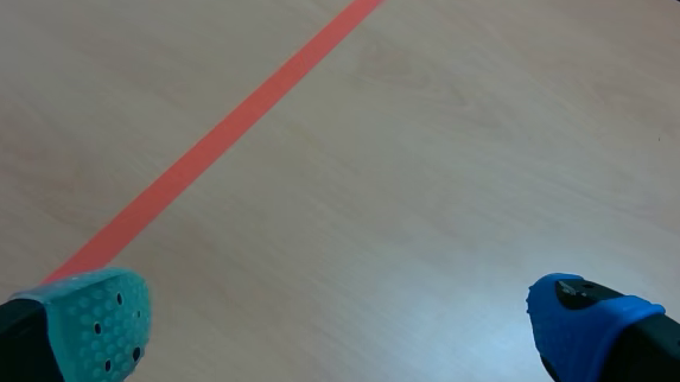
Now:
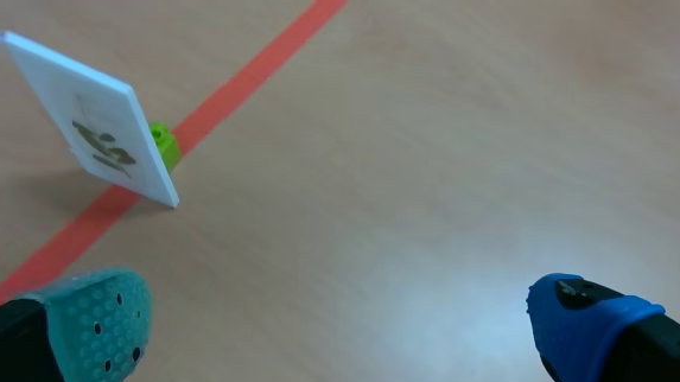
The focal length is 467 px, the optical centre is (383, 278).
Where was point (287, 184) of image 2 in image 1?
[296, 201]
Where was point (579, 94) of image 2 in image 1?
[577, 118]
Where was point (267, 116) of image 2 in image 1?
[277, 138]
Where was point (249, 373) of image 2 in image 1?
out of view
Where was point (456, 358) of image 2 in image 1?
[460, 371]
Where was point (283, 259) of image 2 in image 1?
[290, 273]
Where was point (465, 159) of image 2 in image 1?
[468, 179]
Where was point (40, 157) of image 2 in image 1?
[59, 174]
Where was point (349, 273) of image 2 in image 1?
[355, 287]
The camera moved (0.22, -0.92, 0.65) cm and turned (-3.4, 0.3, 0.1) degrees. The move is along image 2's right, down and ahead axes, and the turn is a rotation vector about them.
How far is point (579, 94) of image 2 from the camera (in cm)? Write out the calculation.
Match in image 1: (577, 118)
Lens distortion: small
Without the rotation = (577, 118) rotated by (3.4, -0.3, -0.1) degrees = (578, 86)
Parallax in y = 86 - 94 = -8 px, too small to triangulate
Estimated depth: about 39.2 cm
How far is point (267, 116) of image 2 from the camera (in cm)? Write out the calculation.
Match in image 1: (277, 138)
Lens distortion: small
Without the rotation = (277, 138) rotated by (3.4, -0.3, -0.1) degrees = (272, 107)
Parallax in y = 107 - 116 = -9 px, too small to triangulate
Estimated depth: about 33.4 cm
